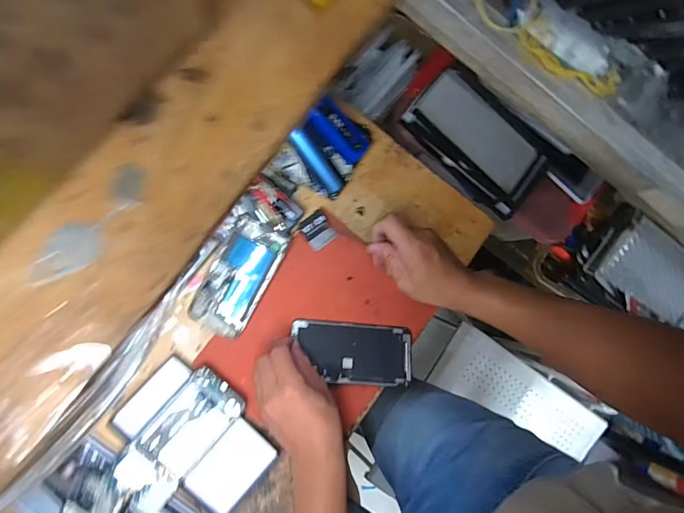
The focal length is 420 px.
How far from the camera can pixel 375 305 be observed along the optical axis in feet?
1.746

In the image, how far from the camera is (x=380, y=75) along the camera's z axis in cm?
64.5

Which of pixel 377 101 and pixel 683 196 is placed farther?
pixel 377 101

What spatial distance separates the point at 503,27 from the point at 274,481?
52.9 centimetres

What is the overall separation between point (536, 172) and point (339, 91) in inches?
11.90

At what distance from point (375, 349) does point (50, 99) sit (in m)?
0.472

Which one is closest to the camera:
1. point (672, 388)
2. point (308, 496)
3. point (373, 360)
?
point (672, 388)

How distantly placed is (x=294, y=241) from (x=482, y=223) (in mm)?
252

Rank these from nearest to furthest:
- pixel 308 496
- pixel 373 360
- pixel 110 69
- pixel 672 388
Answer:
pixel 110 69 → pixel 672 388 → pixel 308 496 → pixel 373 360

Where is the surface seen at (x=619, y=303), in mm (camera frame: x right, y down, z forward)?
(461, 78, 726)

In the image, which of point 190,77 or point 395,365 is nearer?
point 190,77

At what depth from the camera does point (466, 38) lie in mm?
346

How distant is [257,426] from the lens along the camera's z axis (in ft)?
1.593

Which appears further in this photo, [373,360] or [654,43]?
[373,360]

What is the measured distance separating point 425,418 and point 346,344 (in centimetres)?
17.3

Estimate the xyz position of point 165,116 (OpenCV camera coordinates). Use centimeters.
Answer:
(-5.5, -4.3, 12.5)

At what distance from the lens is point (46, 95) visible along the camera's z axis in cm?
8.4

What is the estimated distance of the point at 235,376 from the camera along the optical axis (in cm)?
48.9

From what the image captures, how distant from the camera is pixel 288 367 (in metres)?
0.443

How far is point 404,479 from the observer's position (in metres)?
0.581

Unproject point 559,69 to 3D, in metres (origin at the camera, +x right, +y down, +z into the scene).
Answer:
(0.174, -0.150, 0.346)

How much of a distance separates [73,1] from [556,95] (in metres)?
0.366

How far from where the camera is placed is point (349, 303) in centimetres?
52.9
